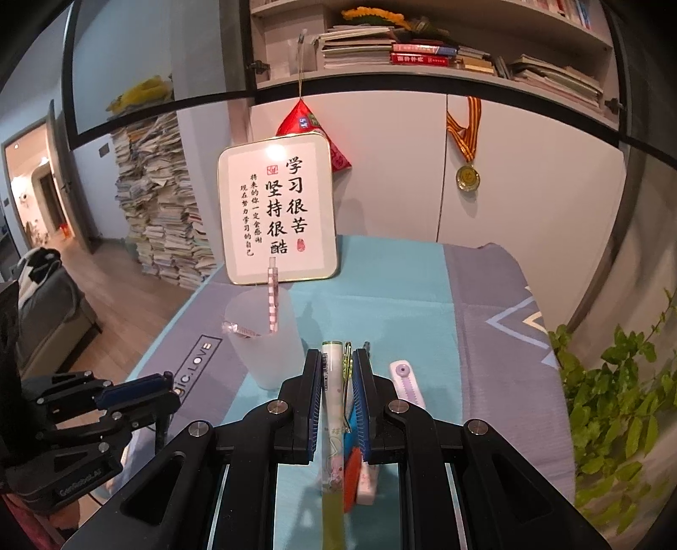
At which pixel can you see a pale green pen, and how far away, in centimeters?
(332, 406), 10.7 centimeters

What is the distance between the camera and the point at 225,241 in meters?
0.411

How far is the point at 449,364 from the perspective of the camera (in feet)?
0.930

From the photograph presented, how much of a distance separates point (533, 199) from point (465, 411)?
0.554 m

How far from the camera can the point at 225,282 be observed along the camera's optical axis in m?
0.441

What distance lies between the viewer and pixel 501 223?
21.91 inches

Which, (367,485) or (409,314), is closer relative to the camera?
(367,485)

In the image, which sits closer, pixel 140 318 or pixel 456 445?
pixel 456 445

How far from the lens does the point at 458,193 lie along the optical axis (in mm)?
559

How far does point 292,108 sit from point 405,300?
55.0 cm

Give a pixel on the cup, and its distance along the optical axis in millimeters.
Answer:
(265, 339), 221 millimeters

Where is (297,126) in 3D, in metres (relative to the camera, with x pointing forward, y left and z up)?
(0.504, 0.088, 0.367)

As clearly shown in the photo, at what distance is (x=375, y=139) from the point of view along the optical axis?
546 mm

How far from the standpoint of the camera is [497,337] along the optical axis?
30.3 centimetres

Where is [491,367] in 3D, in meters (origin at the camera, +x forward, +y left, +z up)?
(0.270, -0.191, -0.097)

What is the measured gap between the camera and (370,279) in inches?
16.55

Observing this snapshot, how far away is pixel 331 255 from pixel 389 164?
32.6cm

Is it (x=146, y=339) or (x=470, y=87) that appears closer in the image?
(x=470, y=87)

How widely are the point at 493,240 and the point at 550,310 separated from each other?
342 mm

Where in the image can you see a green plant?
[614, 402]
